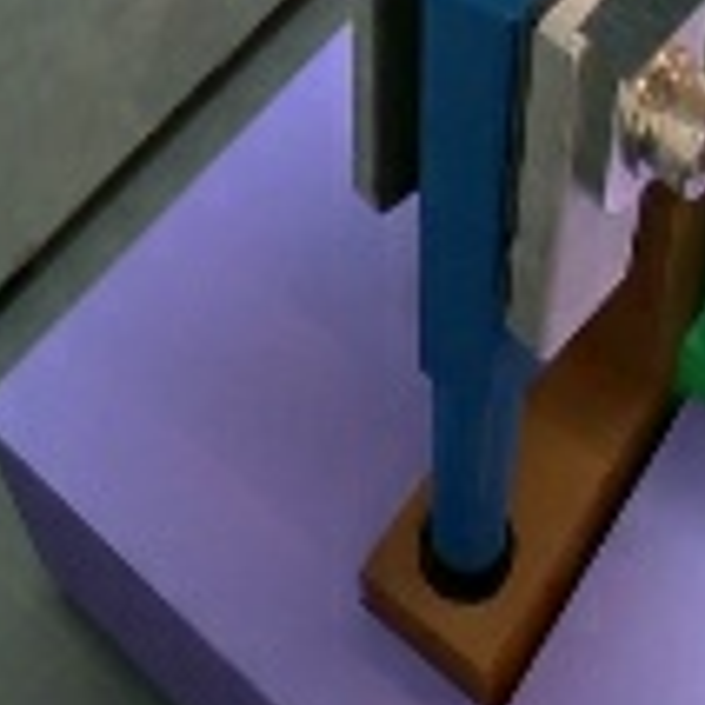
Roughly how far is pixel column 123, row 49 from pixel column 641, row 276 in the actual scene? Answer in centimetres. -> around 22.4 centimetres
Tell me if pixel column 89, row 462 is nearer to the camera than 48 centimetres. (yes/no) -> yes
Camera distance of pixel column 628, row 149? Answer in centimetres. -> around 11.4 centimetres
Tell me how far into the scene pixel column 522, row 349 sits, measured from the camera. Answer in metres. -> around 0.158 metres
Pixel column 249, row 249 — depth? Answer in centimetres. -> around 26.5 centimetres
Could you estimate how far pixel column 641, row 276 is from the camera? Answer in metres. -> around 0.199 metres
